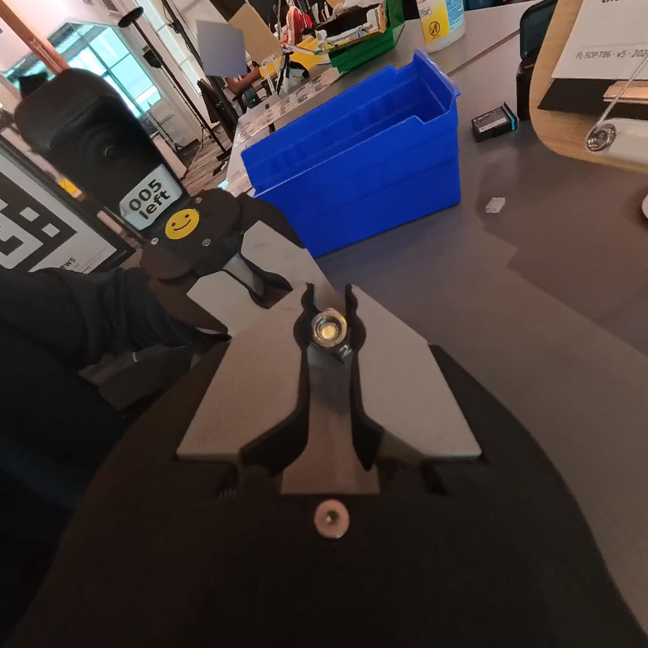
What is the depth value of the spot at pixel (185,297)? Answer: ~177 millimetres
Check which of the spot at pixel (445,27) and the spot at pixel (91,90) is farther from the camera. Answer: The spot at pixel (445,27)
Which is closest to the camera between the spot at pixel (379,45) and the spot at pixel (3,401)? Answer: The spot at pixel (3,401)
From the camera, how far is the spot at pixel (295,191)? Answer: ~289 millimetres
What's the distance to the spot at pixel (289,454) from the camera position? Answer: ~73 millimetres
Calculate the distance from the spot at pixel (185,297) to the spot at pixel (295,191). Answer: ~170 millimetres
